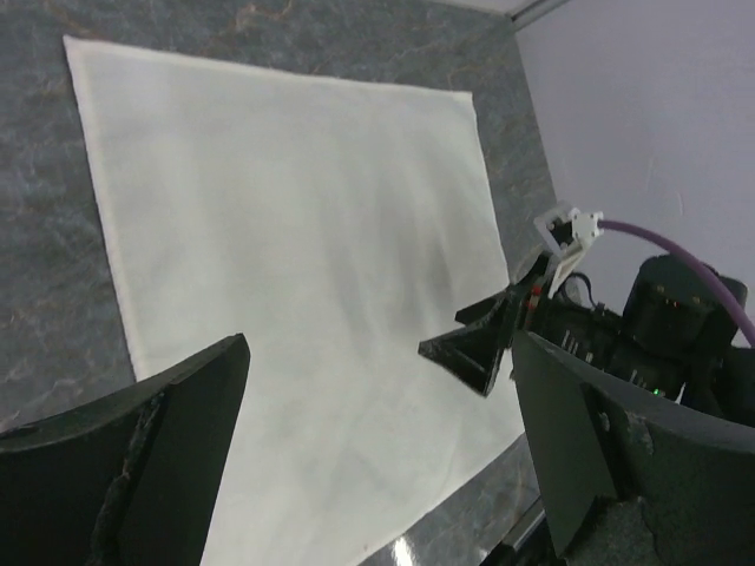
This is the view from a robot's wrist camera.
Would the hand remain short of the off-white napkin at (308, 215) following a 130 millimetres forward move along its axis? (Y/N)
Y
